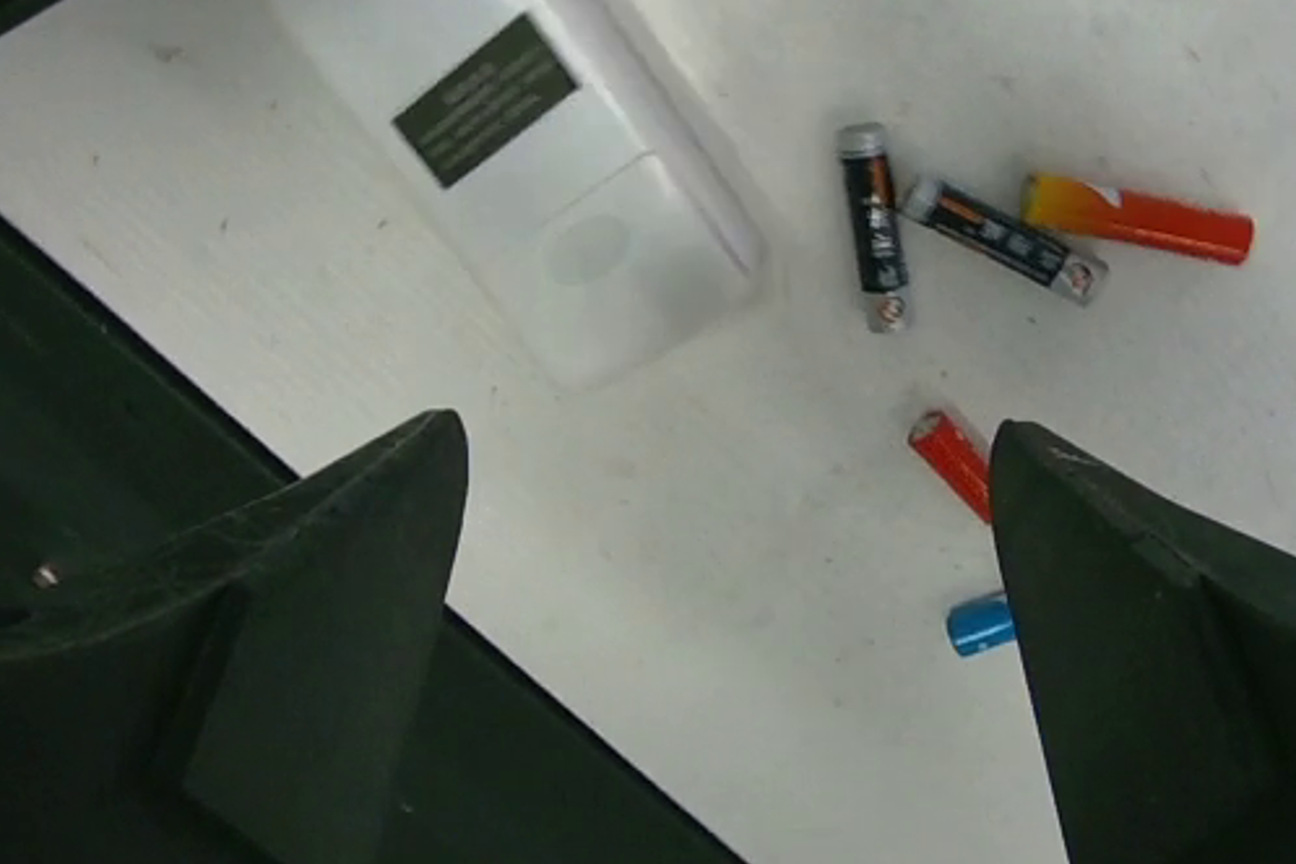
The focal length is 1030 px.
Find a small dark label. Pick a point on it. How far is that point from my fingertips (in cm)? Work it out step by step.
Where the fingertips would meet: pixel (723, 438), depth: about 14.9 cm
Small dark label: pixel (493, 97), depth: about 19.5 cm
Ahead = object depth - fingertip depth = 19.5 - 14.9 = 4.6 cm
Right of the fingertips: about -4.5 cm
Down from the fingertips: about -5.9 cm
Distance = sqrt(ahead^2 + right^2 + down^2) = sqrt(4.6^2 + (-4.5)^2 + (-5.9)^2) = 8.7 cm
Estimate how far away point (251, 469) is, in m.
0.261
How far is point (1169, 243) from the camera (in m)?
0.195
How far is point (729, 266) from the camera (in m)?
0.202
